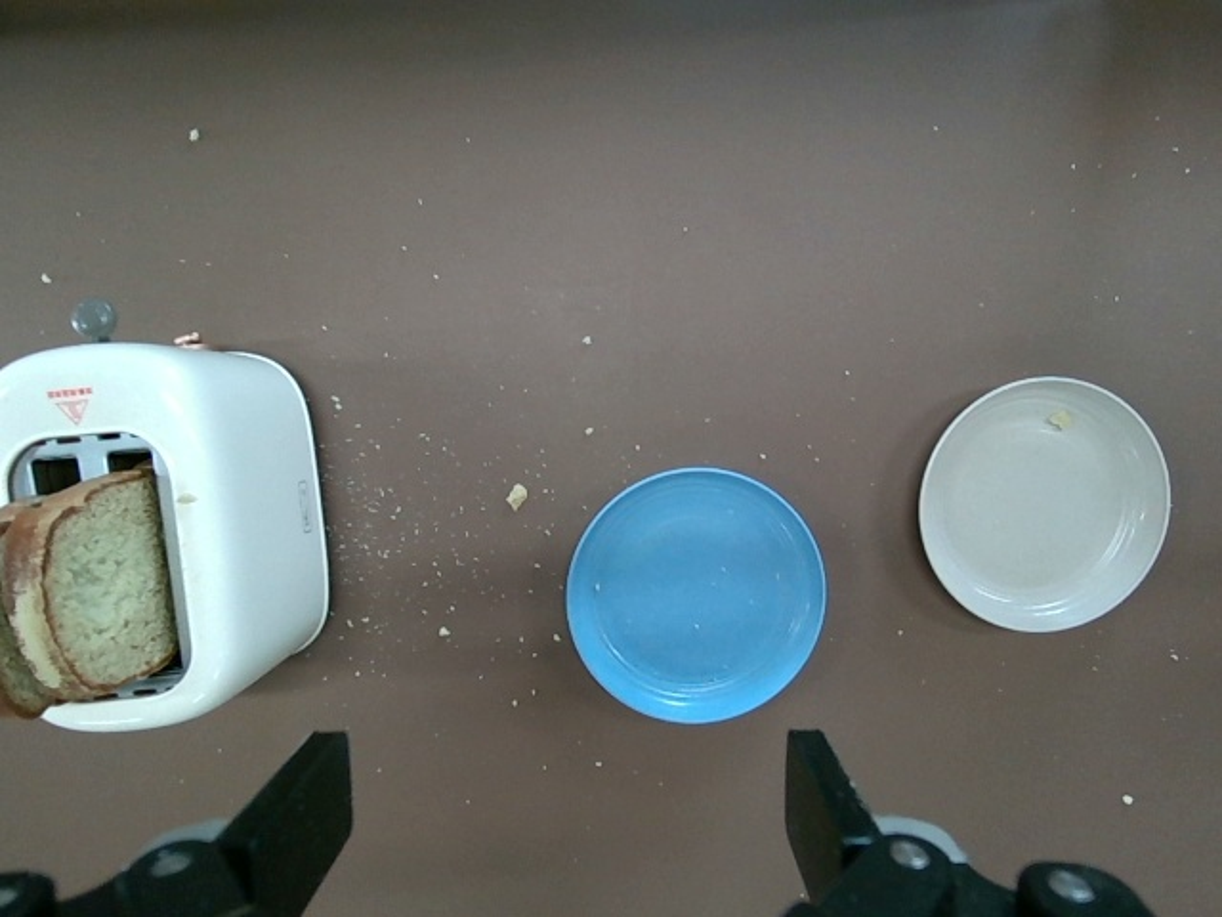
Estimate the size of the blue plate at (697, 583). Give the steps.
Real size ≈ 19.8 cm
Edges: (604, 687), (788, 503)
Apparent size = sqrt((788 - 604)^2 + (687 - 503)^2) = 260 px
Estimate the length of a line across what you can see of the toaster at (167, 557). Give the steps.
Real size ≈ 21.5 cm
Edges: (142, 344), (187, 719)
Apparent size = sqrt((187 - 142)^2 + (719 - 344)^2) = 378 px
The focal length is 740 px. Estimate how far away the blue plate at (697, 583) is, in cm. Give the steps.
Depth = focal length * real size / apparent size = 740 * 19.8 / 260 = 56.4 cm
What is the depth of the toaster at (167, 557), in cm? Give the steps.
Depth = focal length * real size / apparent size = 740 * 21.5 / 378 = 42.1 cm
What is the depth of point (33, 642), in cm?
34.2
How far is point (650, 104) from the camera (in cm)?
55.4
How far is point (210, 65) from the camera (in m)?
0.54
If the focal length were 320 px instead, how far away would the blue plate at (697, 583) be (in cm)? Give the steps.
Depth = focal length * real size / apparent size = 320 * 19.8 / 260 = 24.4 cm
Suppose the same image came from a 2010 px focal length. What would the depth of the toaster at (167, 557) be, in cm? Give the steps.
Depth = focal length * real size / apparent size = 2010 * 21.5 / 378 = 114.3 cm
